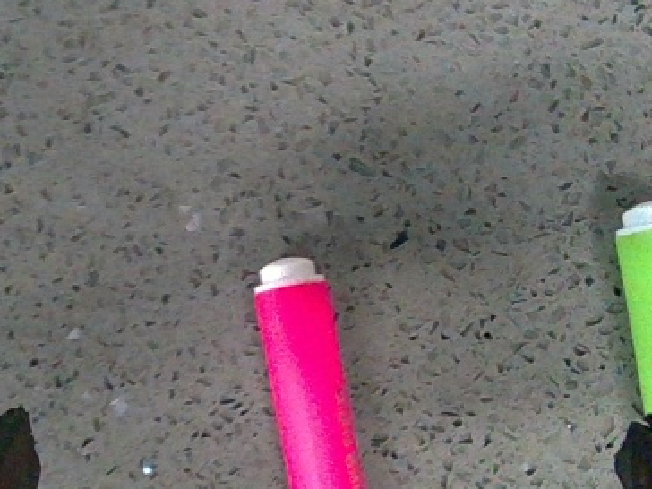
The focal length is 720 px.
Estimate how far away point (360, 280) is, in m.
0.161
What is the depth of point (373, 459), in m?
0.157
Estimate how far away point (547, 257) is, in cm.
15.6
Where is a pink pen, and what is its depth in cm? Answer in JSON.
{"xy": [294, 296], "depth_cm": 15.3}
